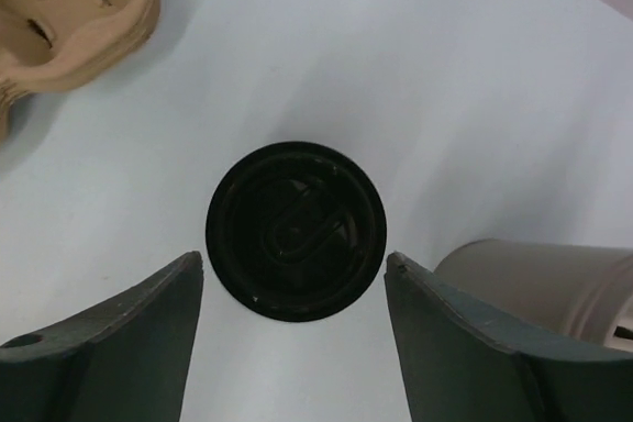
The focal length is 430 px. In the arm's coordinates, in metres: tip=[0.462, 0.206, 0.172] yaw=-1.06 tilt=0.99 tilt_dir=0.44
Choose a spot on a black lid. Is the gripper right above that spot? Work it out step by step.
Black lid: pixel (297, 221)
Going straight down, the gripper lands at: (279, 259)
Error right in the picture: about 0.010 m
Error up in the picture: about 0.021 m
Picture right, in the arm's axes = (cos(yaw), sin(yaw)) = (cos(-1.06), sin(-1.06)) = (0.489, -0.872)
Picture up, in the arm's axes = (-sin(yaw), cos(yaw)) = (0.872, 0.489)
Move = error right * picture right + error up * picture up = 0.010 * (0.489, -0.872) + 0.021 * (0.872, 0.489) = (0.023, 0.002) m
New position = tip + move = (0.462, 0.206) + (0.023, 0.002) = (0.485, 0.208) m
Length of the move = sqrt(0.023^2 + 0.002^2) = 0.023 m
Lined up (within 0.02 m)? 0.023 >= 0.02, so no
